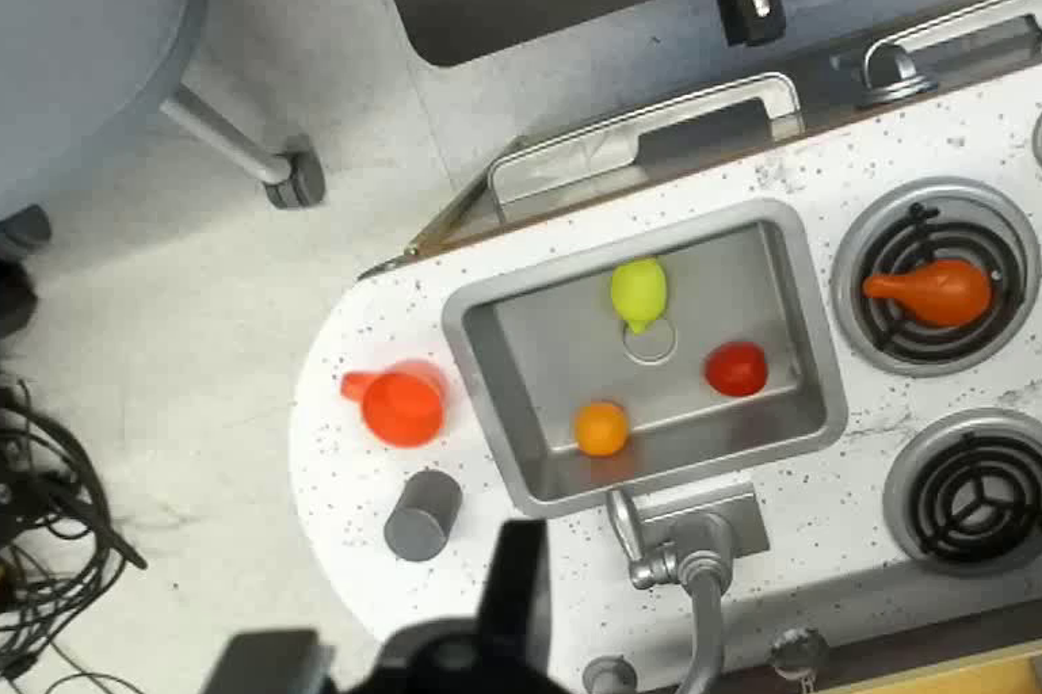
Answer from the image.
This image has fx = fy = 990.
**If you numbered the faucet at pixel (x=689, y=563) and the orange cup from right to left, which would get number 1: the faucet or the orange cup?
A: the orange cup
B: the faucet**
B

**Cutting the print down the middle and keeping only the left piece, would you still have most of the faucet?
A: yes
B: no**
B

